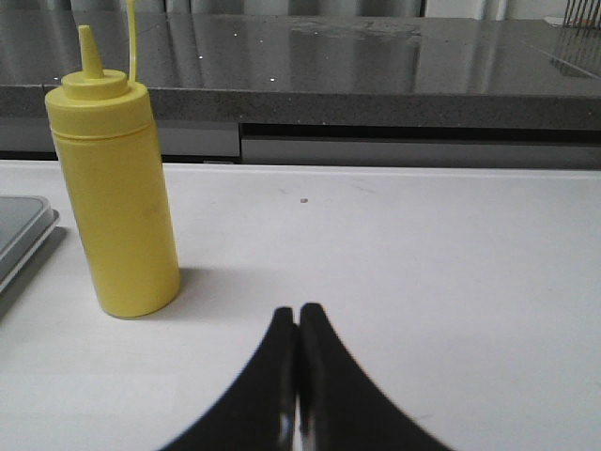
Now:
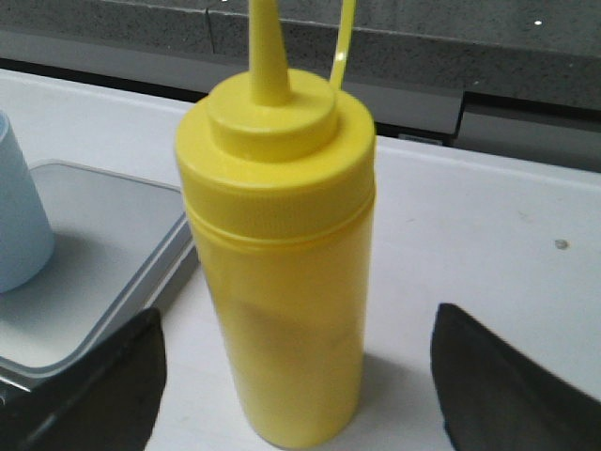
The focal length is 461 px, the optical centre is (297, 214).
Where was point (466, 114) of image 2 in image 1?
[243, 140]
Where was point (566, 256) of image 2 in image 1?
[306, 205]
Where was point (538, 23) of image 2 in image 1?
[272, 79]
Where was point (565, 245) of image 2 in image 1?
[306, 200]
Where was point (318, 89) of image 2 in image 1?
[118, 73]
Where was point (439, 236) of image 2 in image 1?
[231, 207]
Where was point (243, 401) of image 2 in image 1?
[100, 287]
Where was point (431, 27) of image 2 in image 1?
[207, 85]
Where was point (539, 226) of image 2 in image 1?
[292, 194]
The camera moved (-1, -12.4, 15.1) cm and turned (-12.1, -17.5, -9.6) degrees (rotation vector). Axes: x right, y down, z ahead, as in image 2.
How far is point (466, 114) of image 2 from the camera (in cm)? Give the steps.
In image 1: (243, 140)
Lens distortion: small
Without the rotation = (243, 140) rotated by (12.1, 17.5, 9.6) degrees = (409, 36)
Parallax in y = 36 − 114 = -78 px
Pixels from centre = 36 − 214 = -178 px
Depth = (focal length × move down − pixels from centre × move ahead) / parallax = (461 × (-12.4) − (-178) × 15.1) / (-78) = (-5716.4 − (-2687.8)) / (-78) = -3028.6 / (-78) = 38.8 cm
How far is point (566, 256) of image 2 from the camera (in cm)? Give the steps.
In image 1: (306, 205)
Lens distortion: small
Without the rotation = (306, 205) rotated by (12.1, 17.5, 9.6) degrees = (465, 116)
Parallax in y = 116 − 256 = -140 px
Pixels from centre = 116 − 214 = -98 px
Depth = (focal length × move down − pixels from centre × move ahead) / parallax = (461 × (-12.4) − (-98) × 15.1) / (-140) = (-5716.4 − (-1479.8)) / (-140) = -4236.6 / (-140) = 30.3 cm
